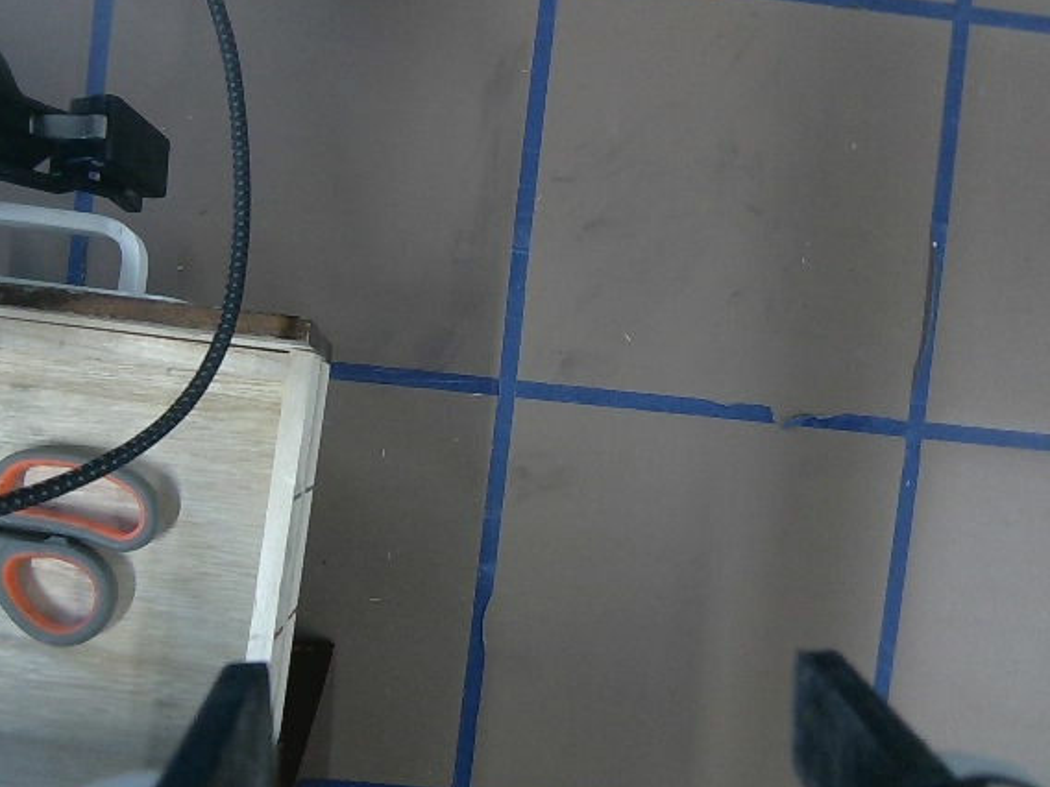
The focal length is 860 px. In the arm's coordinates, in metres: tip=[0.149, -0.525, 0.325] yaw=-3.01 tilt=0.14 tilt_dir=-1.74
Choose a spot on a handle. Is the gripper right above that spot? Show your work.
Handle: pixel (21, 568)
Spot straight below the gripper: (462, 474)
Offset right in the picture ~ -0.190 m
Offset up in the picture ~ -0.021 m
Picture right, in the arm's axes = (cos(yaw), sin(yaw)) = (cos(-3.01), sin(-3.01)) = (-0.991, -0.131)
Picture up, in the arm's axes = (-sin(yaw), cos(yaw)) = (0.131, -0.991)
Move = offset right * picture right + offset up * picture up = -0.190 * (-0.991, -0.131) + (-0.021) * (0.131, -0.991) = (0.186, 0.046) m
New position = tip + move = (0.149, -0.525) + (0.186, 0.046) = (0.335, -0.479) m
Distance to move = sqrt(0.186**2 + 0.046**2) = 0.192 m
Lined up (within 0.02 m)? 0.192 >= 0.02, so no
